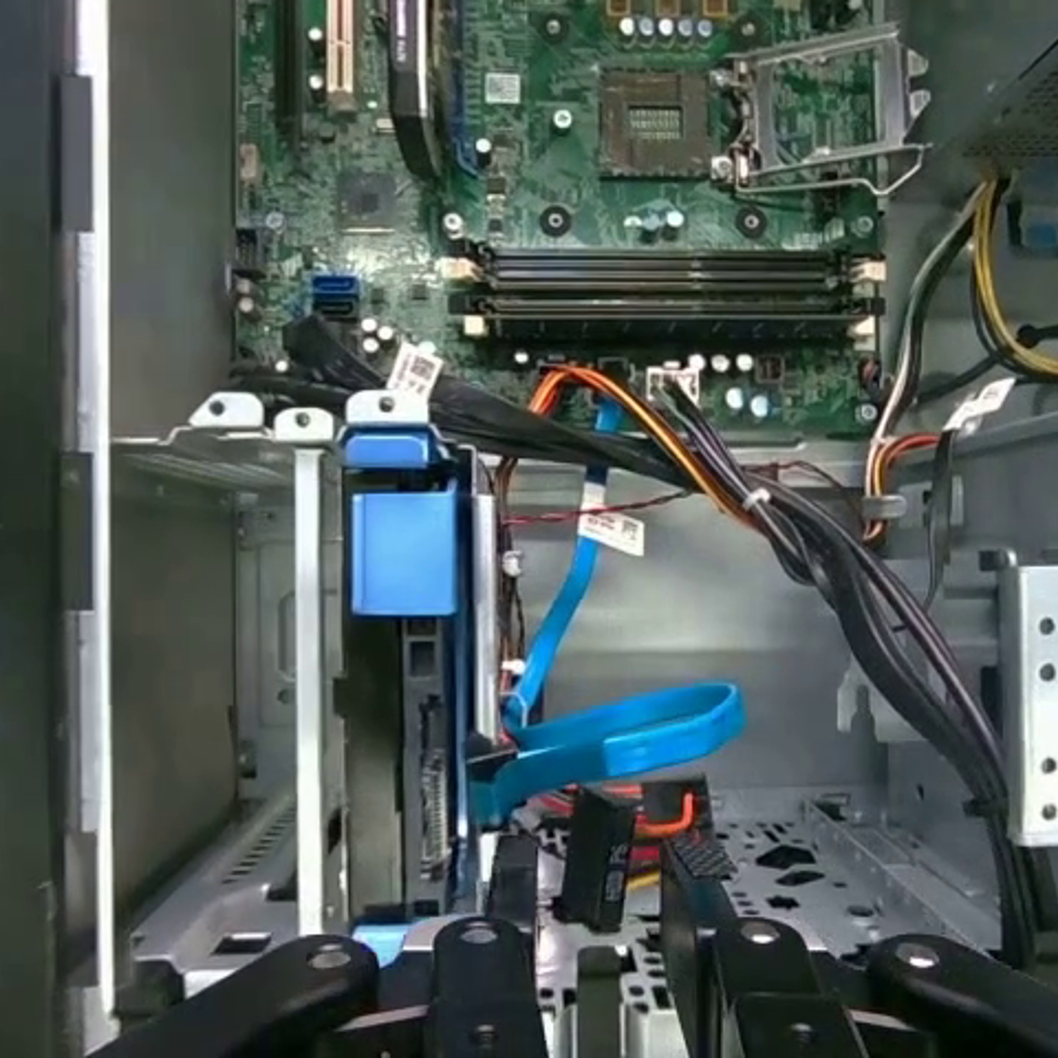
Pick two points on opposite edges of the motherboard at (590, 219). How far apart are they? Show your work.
Real size ≈ 24.3 cm
Endpoints: (239, 219), (880, 219)
Apparent size = 880 - 239 = 641 px
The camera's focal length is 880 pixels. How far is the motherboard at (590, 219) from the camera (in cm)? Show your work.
Depth = focal length * real size / apparent size = 880 * 24.3 / 641 = 33.4 cm
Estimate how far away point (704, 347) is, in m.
0.33
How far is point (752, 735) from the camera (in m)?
0.35
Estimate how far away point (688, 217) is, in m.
0.33
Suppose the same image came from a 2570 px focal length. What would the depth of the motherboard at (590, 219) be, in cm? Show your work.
Depth = focal length * real size / apparent size = 2570 * 24.3 / 641 = 97.4 cm
